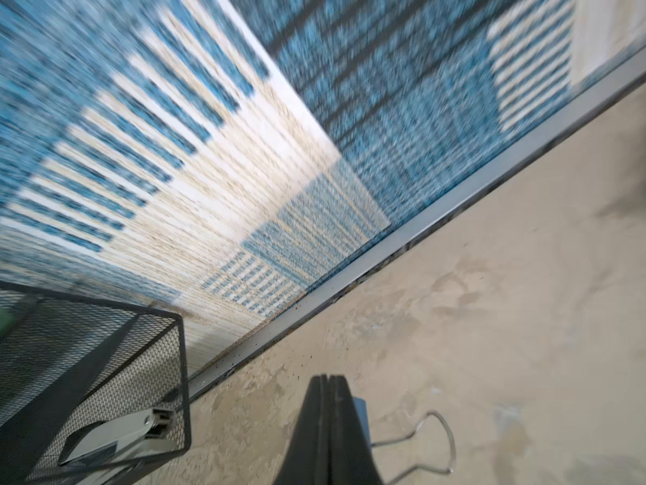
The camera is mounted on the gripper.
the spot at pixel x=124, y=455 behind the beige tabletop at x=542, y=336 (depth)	0.04 meters
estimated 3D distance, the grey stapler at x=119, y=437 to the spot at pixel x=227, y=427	0.10 meters
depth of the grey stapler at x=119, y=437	0.23 meters
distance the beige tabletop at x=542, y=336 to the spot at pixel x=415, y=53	0.19 meters
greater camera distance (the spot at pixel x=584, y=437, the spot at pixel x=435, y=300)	The spot at pixel x=435, y=300
